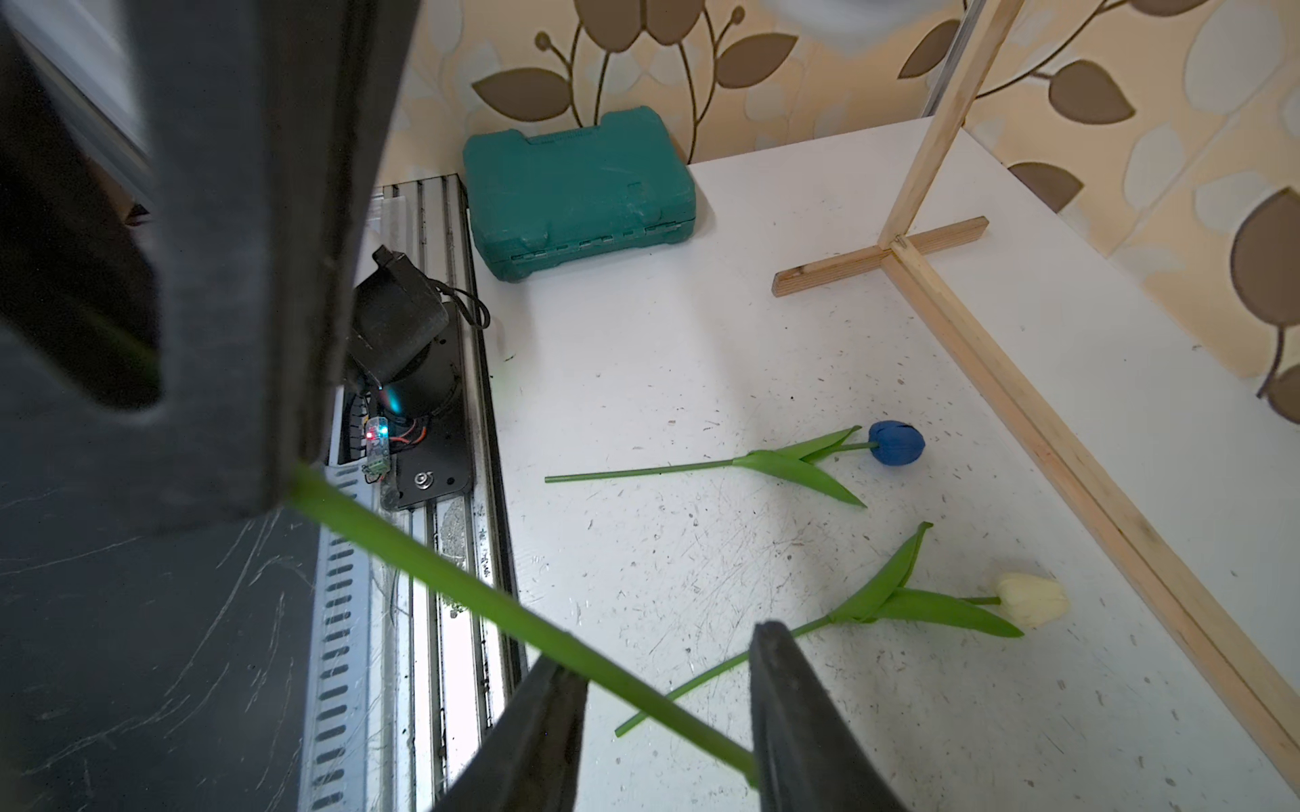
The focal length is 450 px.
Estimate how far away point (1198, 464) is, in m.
0.40
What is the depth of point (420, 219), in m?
0.54
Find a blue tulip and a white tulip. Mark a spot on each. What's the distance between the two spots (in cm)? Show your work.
Blue tulip: at (900, 441), depth ~ 37.6 cm
White tulip: at (1036, 601), depth ~ 31.2 cm
Offset across the image ~ 11.4 cm
Depth offset = 37.6 - 31.2 = 6.4 cm
Total distance = sqrt(offset across the image**2 + depth offset**2) = sqrt(11.4**2 + 6.4**2) = 13.1 cm
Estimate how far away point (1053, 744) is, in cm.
29.8
